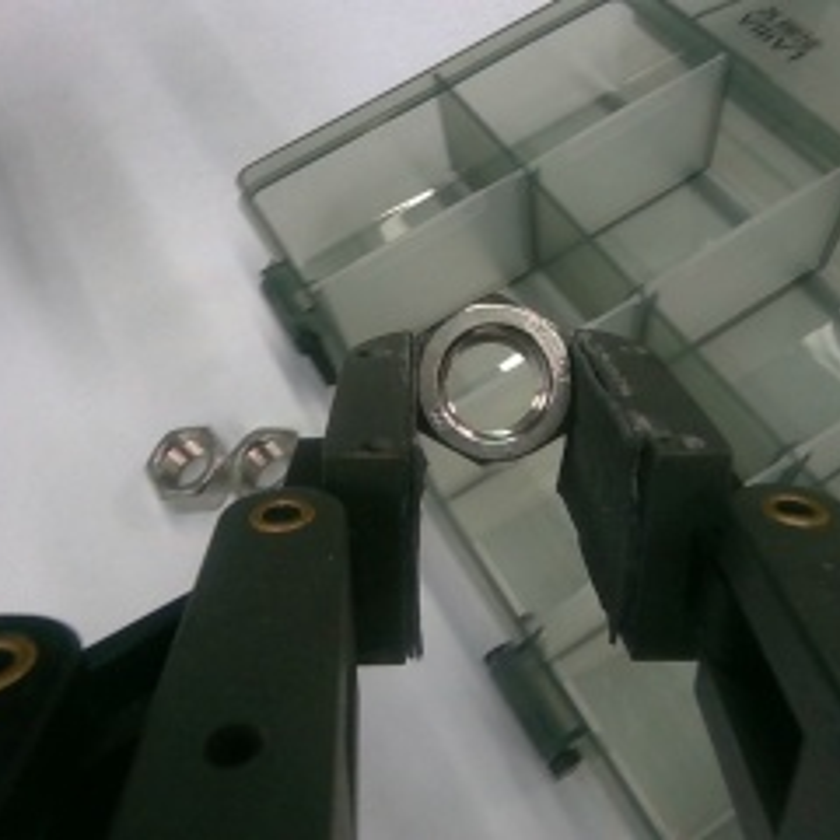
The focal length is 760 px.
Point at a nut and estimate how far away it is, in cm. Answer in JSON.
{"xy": [187, 463], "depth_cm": 20.4}
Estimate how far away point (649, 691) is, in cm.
17.2
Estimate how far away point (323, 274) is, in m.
0.240
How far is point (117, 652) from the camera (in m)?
0.067
